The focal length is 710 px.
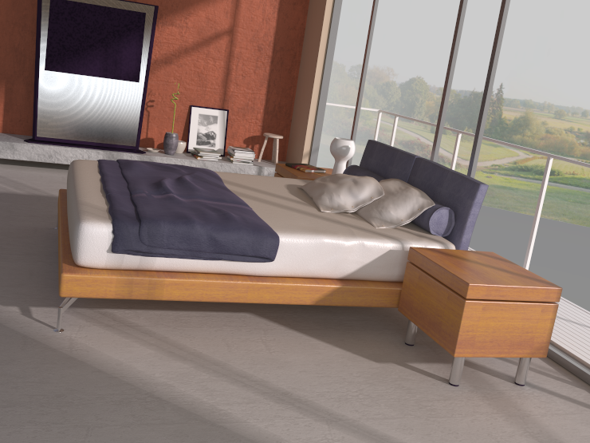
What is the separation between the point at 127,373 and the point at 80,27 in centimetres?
502

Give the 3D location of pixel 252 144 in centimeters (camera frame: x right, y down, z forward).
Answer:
(-52, -94, 855)

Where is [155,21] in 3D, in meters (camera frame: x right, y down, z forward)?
(-1.49, -2.13, 7.49)

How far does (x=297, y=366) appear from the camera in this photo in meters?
3.59

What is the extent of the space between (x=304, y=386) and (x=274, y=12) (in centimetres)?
583

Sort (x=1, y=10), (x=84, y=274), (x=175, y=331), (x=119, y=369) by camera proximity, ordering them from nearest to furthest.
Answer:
(x=119, y=369) → (x=84, y=274) → (x=175, y=331) → (x=1, y=10)

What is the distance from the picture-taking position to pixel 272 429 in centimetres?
295

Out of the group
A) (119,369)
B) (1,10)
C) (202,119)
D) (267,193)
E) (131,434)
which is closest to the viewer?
(131,434)

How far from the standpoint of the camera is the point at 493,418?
3368 millimetres

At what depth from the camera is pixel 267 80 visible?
27.6ft

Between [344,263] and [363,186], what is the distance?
87 cm

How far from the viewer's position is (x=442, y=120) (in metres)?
5.57

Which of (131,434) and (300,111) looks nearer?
(131,434)

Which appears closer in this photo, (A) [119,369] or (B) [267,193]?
(A) [119,369]

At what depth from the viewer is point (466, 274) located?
11.9 ft

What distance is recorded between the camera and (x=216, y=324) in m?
3.97

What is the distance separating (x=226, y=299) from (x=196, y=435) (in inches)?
42.4

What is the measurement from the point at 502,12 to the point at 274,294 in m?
2.66

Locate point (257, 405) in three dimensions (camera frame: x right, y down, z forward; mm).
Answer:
(-164, 810, 3133)

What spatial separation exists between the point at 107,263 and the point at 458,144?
412 cm

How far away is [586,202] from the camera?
23.0 meters

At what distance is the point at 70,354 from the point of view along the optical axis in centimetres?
334

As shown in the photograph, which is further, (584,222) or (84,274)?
(584,222)
